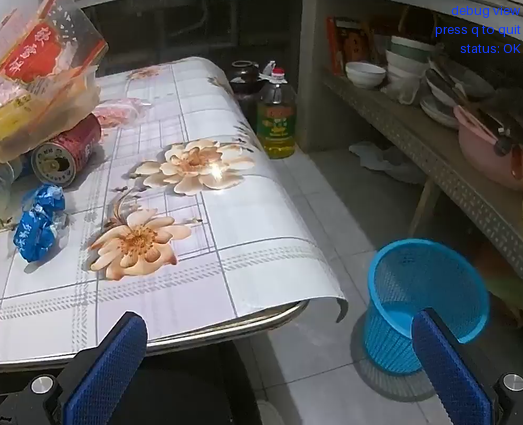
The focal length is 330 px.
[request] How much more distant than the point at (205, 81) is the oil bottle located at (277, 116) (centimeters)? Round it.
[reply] 57 centimeters
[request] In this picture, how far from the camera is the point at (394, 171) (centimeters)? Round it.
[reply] 112 centimeters
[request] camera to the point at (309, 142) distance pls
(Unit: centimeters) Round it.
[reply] 125 centimeters
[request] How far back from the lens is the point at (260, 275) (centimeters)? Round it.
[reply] 23 centimeters
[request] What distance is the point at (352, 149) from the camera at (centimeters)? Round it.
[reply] 128 centimeters
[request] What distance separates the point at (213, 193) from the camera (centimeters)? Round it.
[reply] 30 centimeters
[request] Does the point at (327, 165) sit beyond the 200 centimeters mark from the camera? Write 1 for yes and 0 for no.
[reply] 0
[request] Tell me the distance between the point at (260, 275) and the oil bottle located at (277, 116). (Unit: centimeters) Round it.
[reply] 102 centimeters
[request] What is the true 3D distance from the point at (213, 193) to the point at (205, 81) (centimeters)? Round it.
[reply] 38 centimeters
